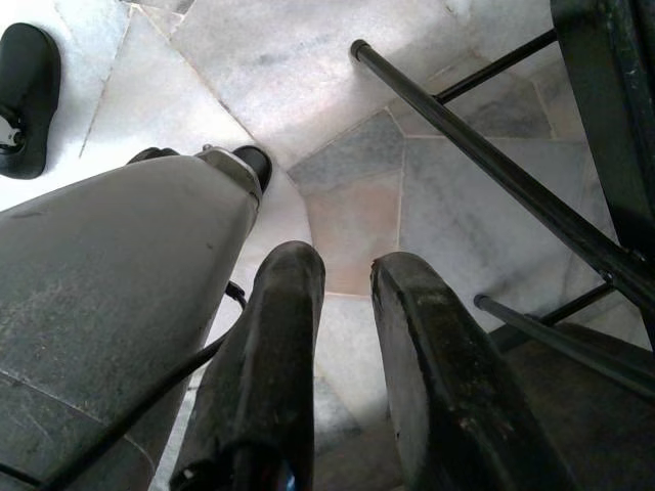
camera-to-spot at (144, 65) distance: 561 mm
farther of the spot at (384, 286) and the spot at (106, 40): the spot at (106, 40)
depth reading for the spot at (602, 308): 690 mm
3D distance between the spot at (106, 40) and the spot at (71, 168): 182 mm
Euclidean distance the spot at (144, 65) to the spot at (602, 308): 805 mm
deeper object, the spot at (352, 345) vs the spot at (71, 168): the spot at (352, 345)
